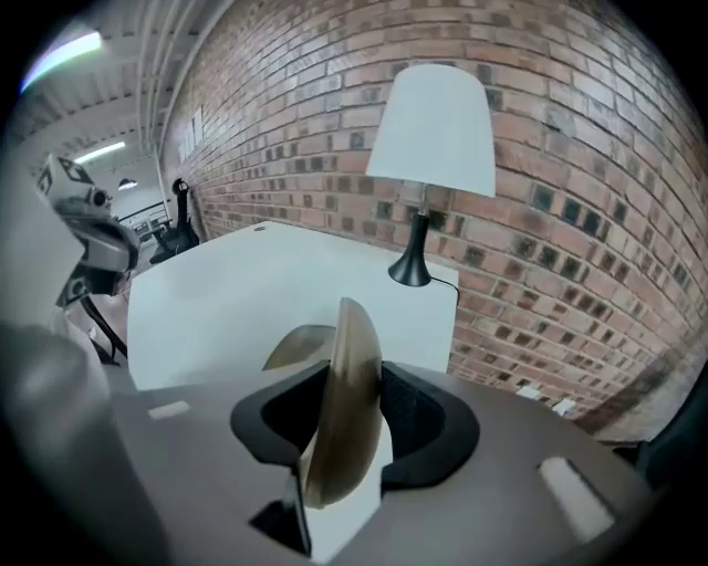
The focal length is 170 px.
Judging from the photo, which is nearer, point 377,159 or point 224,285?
point 377,159

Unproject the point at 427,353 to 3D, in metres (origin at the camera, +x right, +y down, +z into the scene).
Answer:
(0.098, 0.100, 0.209)

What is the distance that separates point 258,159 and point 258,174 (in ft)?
0.21

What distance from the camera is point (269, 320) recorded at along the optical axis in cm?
24.4

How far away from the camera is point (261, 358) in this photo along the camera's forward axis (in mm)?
190

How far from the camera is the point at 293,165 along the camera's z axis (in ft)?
1.66

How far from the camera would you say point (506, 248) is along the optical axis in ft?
1.01

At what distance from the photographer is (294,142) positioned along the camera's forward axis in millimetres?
456

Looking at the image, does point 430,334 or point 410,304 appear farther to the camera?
point 410,304

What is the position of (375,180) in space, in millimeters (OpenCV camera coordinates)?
(51, -265, 403)

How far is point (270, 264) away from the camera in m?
0.38

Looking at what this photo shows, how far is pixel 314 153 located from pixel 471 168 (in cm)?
47.7

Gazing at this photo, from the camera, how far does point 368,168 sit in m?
0.23

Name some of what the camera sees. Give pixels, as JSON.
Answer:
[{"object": "brick wall", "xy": [575, 221]}]

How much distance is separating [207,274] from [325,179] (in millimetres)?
432

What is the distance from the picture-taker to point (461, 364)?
20.46 inches

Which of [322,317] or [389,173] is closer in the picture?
[389,173]

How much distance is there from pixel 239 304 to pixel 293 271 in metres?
0.14
